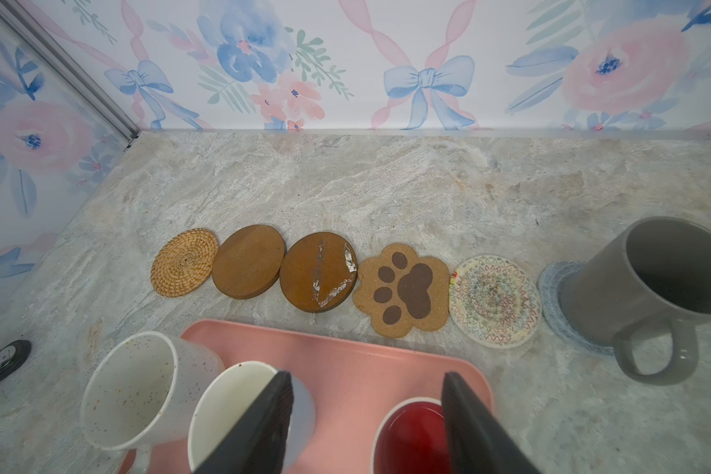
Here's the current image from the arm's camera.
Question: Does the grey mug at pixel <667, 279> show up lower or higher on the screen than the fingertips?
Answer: higher

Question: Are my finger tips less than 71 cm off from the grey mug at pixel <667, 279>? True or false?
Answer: true

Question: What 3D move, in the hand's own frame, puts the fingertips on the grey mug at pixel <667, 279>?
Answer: 27.9 cm right, 6.3 cm down, 14.9 cm forward

